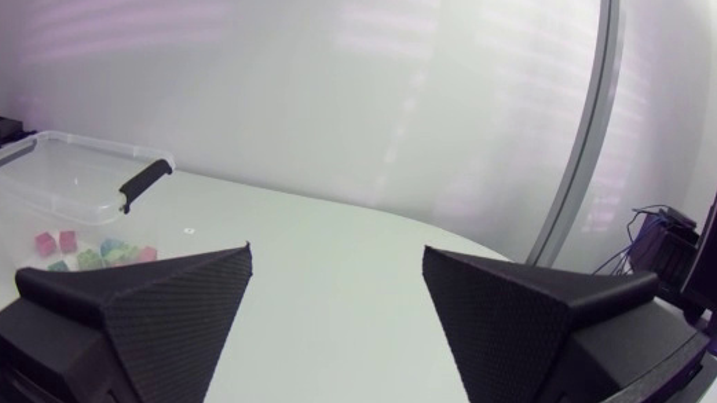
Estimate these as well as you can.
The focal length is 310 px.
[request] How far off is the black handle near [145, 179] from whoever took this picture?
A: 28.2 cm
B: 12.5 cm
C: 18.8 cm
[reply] A
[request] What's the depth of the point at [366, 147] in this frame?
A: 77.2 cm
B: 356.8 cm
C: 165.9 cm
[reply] A
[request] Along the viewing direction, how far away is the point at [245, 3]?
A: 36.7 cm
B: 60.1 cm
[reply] B
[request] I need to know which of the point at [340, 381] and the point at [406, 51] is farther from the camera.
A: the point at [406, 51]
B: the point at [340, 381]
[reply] A
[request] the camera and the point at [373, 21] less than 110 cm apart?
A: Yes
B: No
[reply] A
